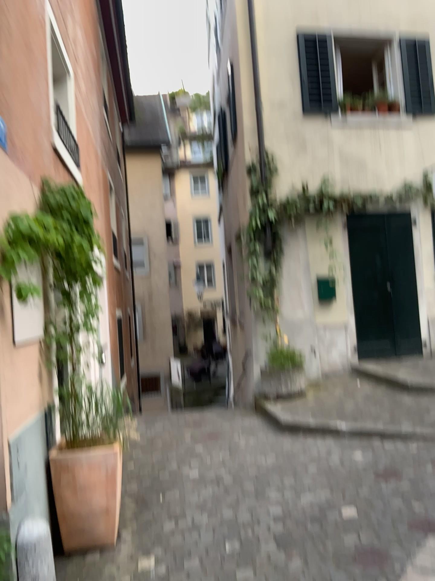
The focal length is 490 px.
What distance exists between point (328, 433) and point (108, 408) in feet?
7.78

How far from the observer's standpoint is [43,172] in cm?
343

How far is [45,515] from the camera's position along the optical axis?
2.78 m

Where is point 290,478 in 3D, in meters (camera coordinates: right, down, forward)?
(0.53, 1.41, 3.62)

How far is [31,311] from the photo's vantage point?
2695 millimetres

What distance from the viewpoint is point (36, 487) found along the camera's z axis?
2.56m

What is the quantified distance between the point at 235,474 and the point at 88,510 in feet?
4.24

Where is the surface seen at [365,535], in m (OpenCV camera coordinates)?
(0.81, 1.36, 2.69)

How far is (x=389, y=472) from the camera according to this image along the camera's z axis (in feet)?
11.4

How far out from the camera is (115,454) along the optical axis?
10.0ft

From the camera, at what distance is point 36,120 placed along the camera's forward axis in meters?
3.39

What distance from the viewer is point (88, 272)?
3365 millimetres

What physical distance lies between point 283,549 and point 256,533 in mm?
257

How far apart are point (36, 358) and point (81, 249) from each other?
834 millimetres

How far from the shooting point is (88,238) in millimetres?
3379

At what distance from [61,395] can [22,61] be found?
2210 millimetres

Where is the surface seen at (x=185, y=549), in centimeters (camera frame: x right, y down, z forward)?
(-19, 151, 282)
